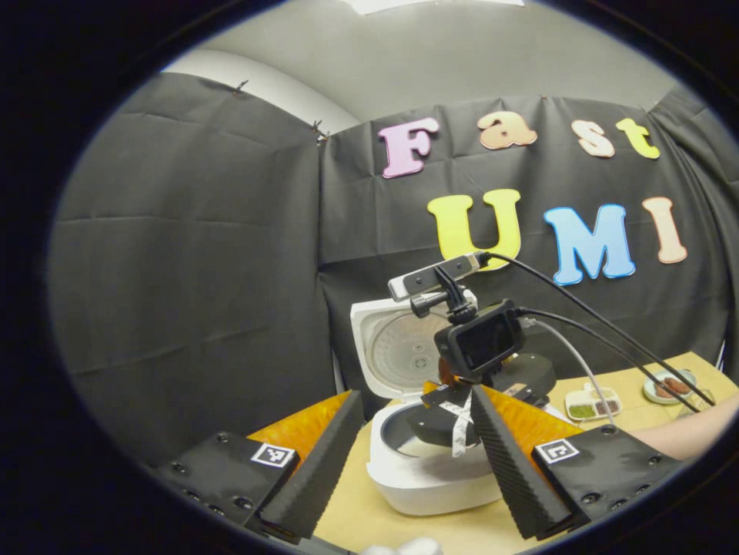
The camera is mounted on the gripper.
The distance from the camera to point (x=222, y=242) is 28.1 in.
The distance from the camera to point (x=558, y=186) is 26.8 in.
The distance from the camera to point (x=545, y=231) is 28.2 in.
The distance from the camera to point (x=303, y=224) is 40.3 in.
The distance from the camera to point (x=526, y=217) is 29.7 in.
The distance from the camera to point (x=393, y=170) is 39.7 in.
